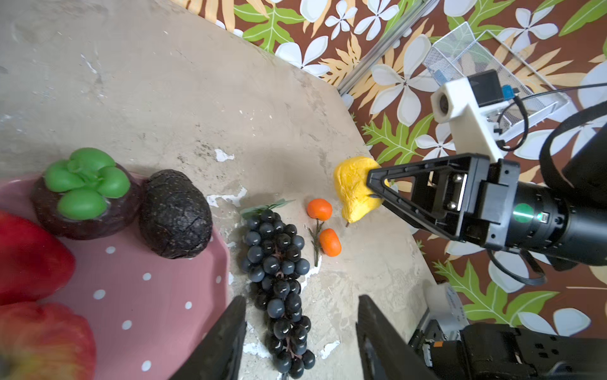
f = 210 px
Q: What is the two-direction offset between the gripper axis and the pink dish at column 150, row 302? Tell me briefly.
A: Go 13.1 cm left and 7.8 cm down.
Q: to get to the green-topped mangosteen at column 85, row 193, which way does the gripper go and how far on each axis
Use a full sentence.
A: The hand-frame displacement from the fingertips to the green-topped mangosteen at column 85, row 193 is 14.5 cm left, 2.1 cm up and 6.3 cm forward.
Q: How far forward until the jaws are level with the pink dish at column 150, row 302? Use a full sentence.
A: To be level with the pink dish, the gripper must still advance 6.0 cm.
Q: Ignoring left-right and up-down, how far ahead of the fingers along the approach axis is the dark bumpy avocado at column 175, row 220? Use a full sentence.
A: In the pointing direction, the distance still to close between the jaws and the dark bumpy avocado at column 175, row 220 is 8.3 cm.
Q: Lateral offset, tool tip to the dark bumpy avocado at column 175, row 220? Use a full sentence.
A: The horizontal offset in the image from the tool tip to the dark bumpy avocado at column 175, row 220 is 10.4 cm left.
